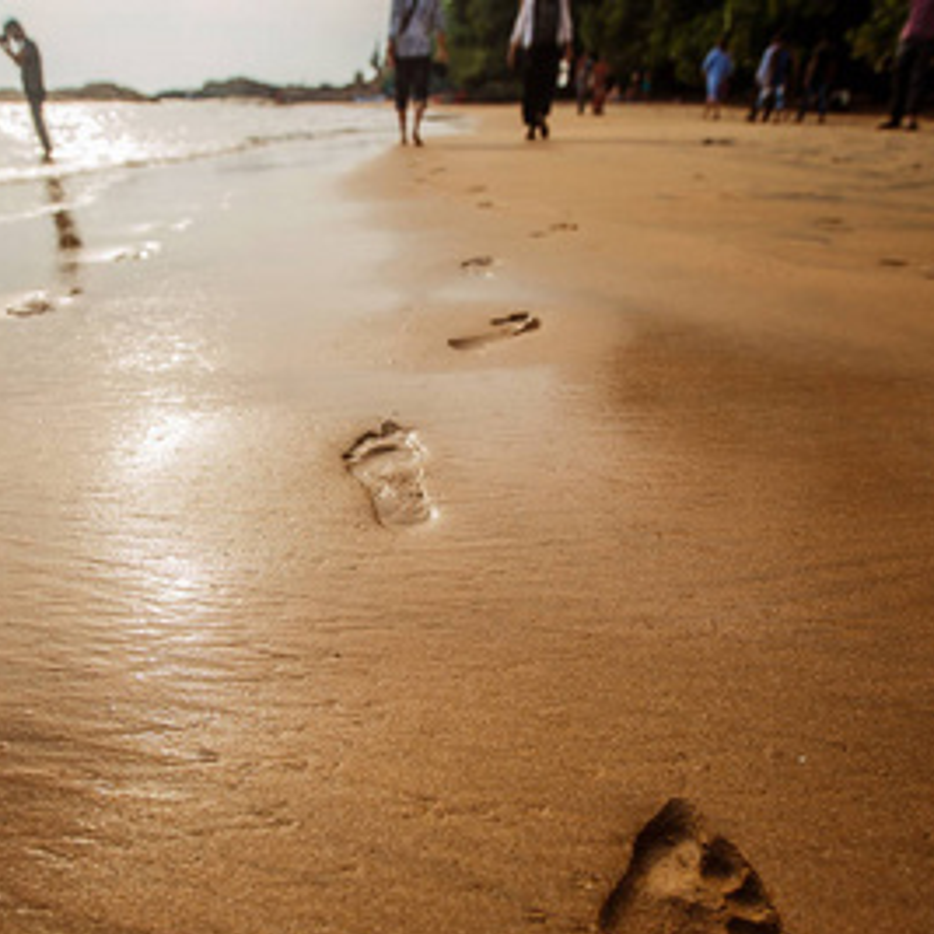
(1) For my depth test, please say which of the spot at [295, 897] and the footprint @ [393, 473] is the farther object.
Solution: footprint @ [393, 473]
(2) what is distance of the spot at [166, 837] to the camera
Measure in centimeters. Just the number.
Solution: 74
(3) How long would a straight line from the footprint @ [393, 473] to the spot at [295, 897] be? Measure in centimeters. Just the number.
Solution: 53
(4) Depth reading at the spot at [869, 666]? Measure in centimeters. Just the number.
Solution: 82
